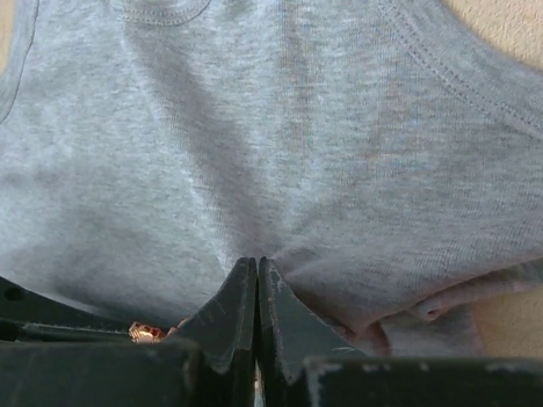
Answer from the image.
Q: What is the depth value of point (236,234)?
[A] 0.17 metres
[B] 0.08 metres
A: [A] 0.17 metres
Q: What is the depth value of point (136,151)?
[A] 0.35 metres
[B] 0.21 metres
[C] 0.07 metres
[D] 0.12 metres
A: [B] 0.21 metres
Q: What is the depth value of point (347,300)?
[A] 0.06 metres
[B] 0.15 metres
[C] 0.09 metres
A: [B] 0.15 metres
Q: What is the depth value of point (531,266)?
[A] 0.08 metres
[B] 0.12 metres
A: [B] 0.12 metres
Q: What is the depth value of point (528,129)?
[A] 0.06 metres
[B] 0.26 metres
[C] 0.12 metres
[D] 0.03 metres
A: [C] 0.12 metres
